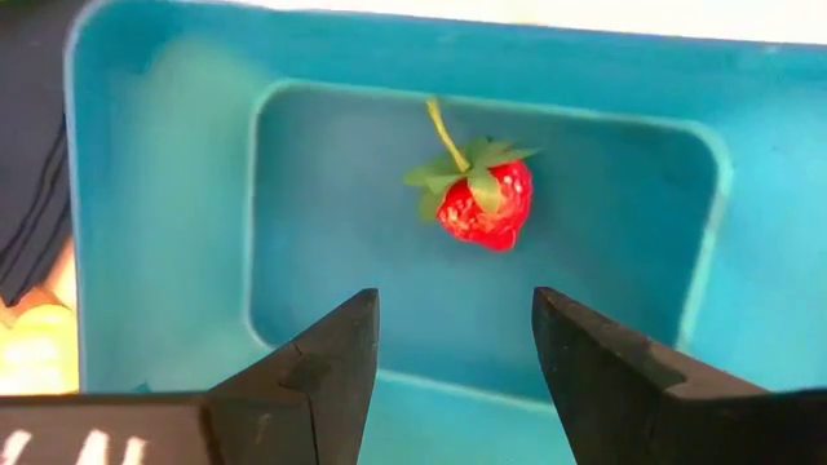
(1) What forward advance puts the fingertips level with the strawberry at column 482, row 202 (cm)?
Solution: Approximately 1.7 centimetres.
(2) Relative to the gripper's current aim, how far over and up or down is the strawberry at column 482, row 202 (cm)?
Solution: Move 0.6 centimetres right and 2.3 centimetres up.
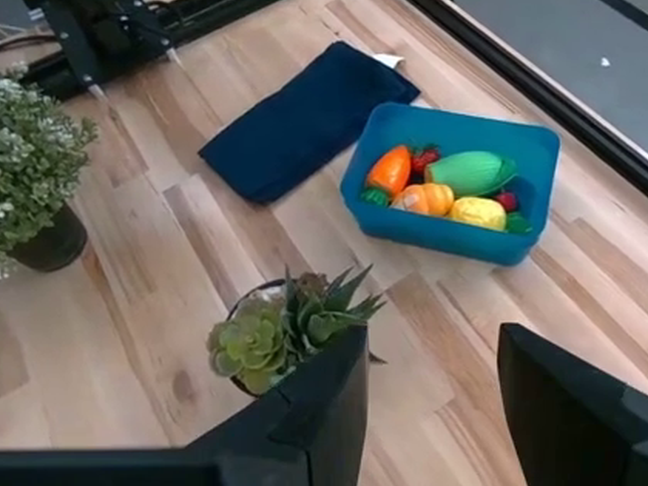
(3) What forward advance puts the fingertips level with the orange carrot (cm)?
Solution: Approximately 40.9 centimetres.
